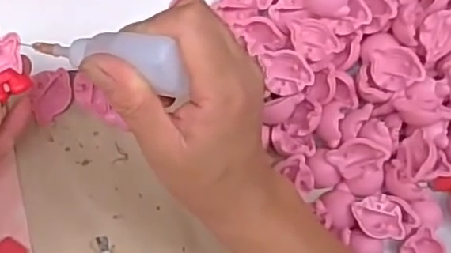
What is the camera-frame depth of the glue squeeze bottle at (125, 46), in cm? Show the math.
Opposite edges: (33, 47), (188, 97)
Real span across the view ≈ 7.4 cm
Span in the image = √((188 − 33)² + (97 − 47)²) = 163 px
Focal length ≈ 600 px
Distance from the camera = focal length × real span / span in the image = 600 × 7.4 / 163 = 27.2 cm
